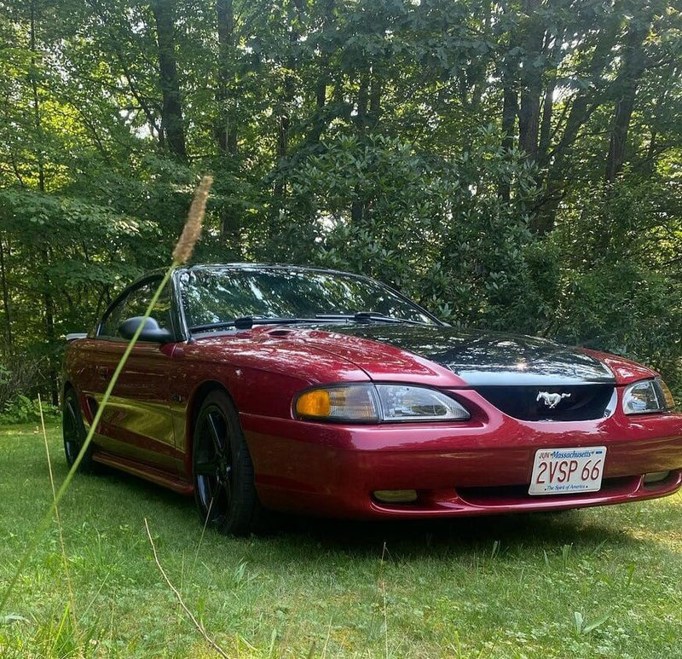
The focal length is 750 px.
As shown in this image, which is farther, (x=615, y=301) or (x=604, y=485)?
(x=615, y=301)

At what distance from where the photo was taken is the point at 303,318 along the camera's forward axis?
399cm

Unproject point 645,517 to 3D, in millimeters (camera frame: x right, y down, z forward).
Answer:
(1532, 943, 3748)

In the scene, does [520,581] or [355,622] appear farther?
[520,581]

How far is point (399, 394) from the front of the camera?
2783 mm

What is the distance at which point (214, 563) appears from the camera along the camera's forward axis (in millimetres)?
2766

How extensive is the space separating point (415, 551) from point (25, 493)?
252 cm

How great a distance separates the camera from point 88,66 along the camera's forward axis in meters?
14.0

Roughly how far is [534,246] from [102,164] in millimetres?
7078

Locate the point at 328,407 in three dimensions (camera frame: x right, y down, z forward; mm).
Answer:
(-46, 290, 2754)

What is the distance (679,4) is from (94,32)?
10123 mm

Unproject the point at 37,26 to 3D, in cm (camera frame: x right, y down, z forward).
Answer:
(-555, -554, 1366)

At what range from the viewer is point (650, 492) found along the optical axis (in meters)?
3.22

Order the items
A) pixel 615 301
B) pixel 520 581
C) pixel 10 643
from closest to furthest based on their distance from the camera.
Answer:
pixel 10 643 < pixel 520 581 < pixel 615 301

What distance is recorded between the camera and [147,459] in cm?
420

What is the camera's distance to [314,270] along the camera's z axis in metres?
4.55

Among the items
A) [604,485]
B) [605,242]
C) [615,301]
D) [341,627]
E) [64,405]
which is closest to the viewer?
[341,627]

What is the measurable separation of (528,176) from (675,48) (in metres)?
3.59

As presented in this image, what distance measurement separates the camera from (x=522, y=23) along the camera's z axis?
10.7 meters

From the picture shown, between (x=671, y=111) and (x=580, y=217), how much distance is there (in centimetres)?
238

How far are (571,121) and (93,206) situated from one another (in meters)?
8.30

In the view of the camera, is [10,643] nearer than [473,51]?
Yes

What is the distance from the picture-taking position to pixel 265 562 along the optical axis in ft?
9.29
